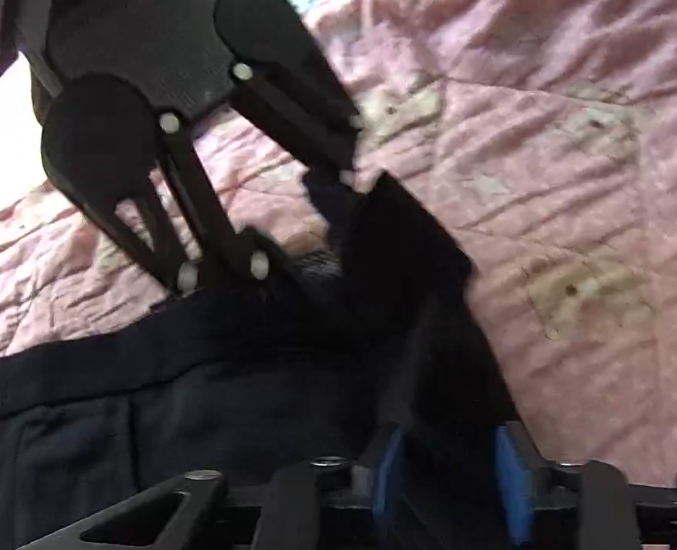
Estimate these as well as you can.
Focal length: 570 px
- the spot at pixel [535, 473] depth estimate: 9 centimeters
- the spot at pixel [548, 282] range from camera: 27 centimeters
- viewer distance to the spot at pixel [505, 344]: 25 centimeters
